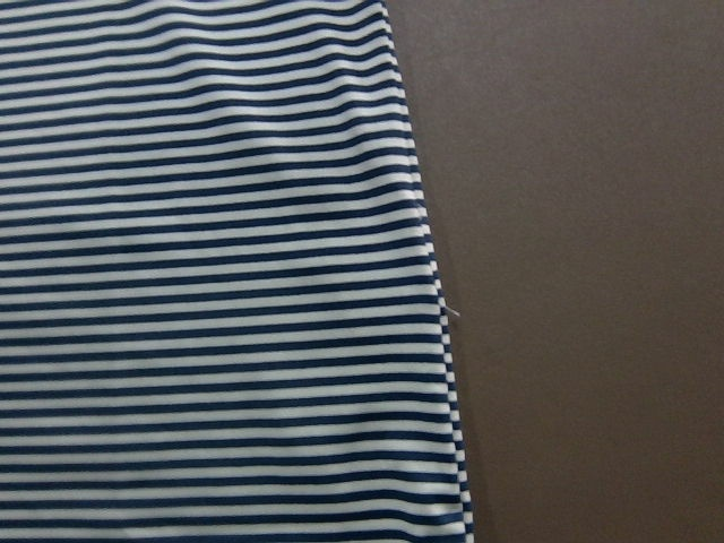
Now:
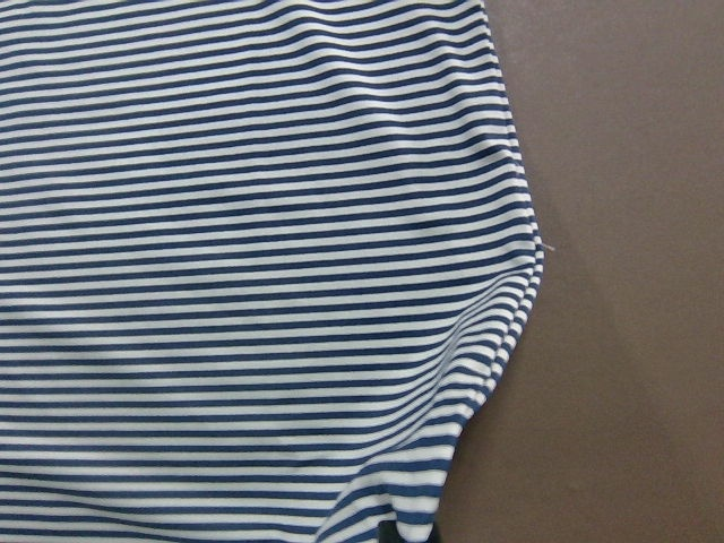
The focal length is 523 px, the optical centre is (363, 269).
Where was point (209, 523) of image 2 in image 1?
out of view
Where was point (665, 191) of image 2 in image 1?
[622, 219]
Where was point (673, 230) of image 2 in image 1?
[632, 264]
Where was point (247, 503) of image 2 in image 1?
out of view
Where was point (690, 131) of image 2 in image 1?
[648, 149]
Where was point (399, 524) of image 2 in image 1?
out of view
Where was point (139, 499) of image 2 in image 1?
out of view
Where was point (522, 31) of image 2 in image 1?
[456, 32]
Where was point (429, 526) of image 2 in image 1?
out of view
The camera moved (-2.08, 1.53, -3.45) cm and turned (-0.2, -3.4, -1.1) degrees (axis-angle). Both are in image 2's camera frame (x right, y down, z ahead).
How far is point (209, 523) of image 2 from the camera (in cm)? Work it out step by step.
In image 1: out of view, so can't triangulate
Depth by eye ~ 21.2 cm
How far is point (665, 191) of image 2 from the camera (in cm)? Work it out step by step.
In image 1: (622, 219)
Lens distortion: small
With the camera's turn undone = (622, 219) rotated by (0.2, 3.4, 1.1) degrees = (663, 221)
Disparity in y = 221 - 191 = 30 px
Pixels from centre = 221 - 269 = -48 px
Depth = (focal length * move down - pixels from centre * move ahead) / disparity = (523 * 1.53 - (-48) * (-3.45)) / 30 = (800.19 - 165.6) / 30 = 634.59 / 30 = 21.2 cm
